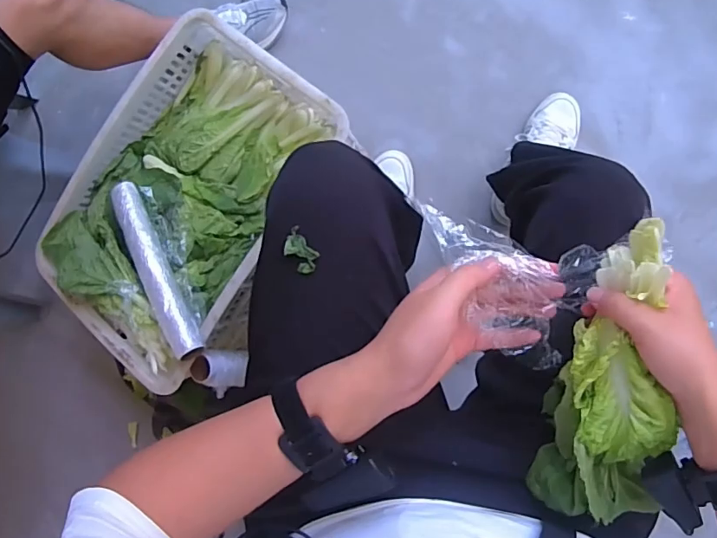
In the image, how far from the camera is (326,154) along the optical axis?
522 mm

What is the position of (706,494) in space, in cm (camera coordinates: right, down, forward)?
(25.2, 18.4, 32.1)

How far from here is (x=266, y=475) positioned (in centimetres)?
35.7

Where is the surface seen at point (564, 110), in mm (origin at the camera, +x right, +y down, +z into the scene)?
(381, -297, 920)

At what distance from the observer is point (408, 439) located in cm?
47.4

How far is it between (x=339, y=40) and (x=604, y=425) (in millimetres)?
934

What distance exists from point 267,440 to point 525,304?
216 millimetres

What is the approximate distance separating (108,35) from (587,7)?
92.9cm

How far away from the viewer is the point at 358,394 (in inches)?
14.19

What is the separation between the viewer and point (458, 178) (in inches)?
40.40

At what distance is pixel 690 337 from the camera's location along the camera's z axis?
0.33 metres

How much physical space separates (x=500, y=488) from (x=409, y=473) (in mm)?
80

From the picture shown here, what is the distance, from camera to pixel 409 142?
104.3 cm

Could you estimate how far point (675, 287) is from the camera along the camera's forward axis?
1.155ft

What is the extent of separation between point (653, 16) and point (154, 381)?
120.7 centimetres

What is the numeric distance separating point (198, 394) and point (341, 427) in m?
0.71

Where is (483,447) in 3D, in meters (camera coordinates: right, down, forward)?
(0.107, 0.164, 0.460)

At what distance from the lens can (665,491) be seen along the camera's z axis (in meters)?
0.36
